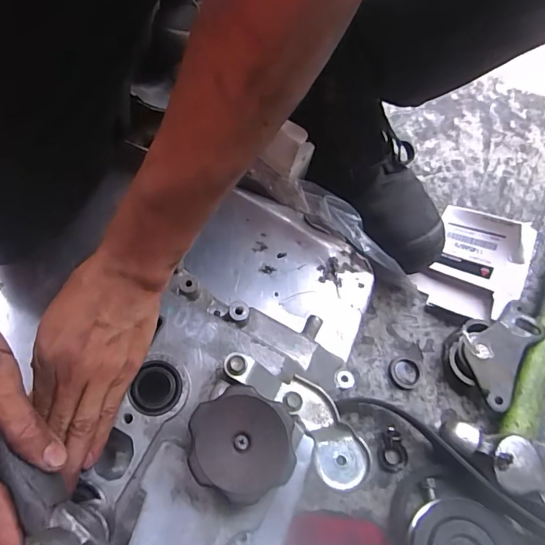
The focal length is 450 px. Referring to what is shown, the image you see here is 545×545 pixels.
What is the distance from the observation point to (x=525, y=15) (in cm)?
36.5

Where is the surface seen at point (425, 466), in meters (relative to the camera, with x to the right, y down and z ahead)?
(0.146, 0.189, 0.457)

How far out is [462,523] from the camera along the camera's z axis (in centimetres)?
40.8

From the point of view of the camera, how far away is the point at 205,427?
273 mm

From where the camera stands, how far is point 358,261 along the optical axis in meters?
0.480

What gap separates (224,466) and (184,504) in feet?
0.141

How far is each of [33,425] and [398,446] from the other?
0.341 m

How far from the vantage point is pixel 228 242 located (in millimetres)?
472

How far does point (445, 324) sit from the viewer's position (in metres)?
0.522

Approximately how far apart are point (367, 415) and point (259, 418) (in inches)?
8.50

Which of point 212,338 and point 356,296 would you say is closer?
point 212,338

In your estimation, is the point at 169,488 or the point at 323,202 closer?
the point at 169,488

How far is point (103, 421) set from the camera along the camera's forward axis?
1.046 ft

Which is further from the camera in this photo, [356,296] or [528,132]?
[528,132]

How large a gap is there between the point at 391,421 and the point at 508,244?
225mm

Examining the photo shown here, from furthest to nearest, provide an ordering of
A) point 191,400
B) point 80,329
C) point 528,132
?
1. point 528,132
2. point 191,400
3. point 80,329

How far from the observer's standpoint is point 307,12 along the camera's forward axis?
0.237 meters

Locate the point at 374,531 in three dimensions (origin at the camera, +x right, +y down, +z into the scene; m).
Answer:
(0.092, 0.241, 0.430)

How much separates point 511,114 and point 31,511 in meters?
0.694

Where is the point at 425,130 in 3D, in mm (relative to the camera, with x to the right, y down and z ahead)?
(196, -186, 619)

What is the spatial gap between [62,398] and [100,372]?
0.033m

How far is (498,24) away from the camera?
1.252 ft

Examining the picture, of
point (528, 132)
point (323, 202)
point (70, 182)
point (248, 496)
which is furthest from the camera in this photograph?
point (528, 132)
